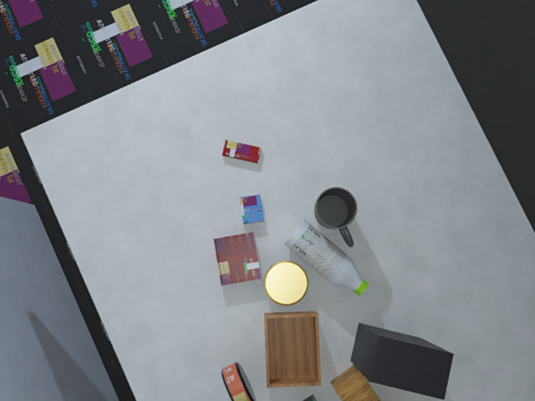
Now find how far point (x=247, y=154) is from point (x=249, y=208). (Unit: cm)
10.6
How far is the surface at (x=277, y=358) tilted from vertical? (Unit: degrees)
90
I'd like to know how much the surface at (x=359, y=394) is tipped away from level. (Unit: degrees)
0
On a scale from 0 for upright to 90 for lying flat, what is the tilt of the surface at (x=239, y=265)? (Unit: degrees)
90
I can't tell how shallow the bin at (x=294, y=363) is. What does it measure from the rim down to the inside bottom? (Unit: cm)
4.9
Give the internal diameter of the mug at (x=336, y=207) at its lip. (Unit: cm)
7.2
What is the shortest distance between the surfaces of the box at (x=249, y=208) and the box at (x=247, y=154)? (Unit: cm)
6.2
